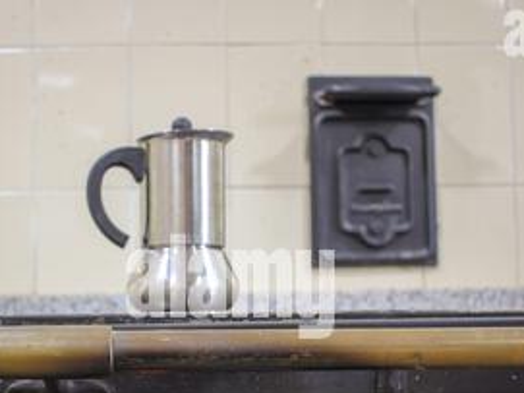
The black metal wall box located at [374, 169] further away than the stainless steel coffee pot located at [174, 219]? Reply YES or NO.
YES
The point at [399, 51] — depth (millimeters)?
The camera is 1803 mm from the point at [399, 51].
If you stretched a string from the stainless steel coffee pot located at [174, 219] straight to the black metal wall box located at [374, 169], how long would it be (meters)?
Approximately 0.438 m.
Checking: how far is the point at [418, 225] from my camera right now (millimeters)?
1790 mm from the camera.
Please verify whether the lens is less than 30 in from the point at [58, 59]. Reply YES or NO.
NO
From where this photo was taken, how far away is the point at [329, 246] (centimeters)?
I'd estimate 178.1 cm.
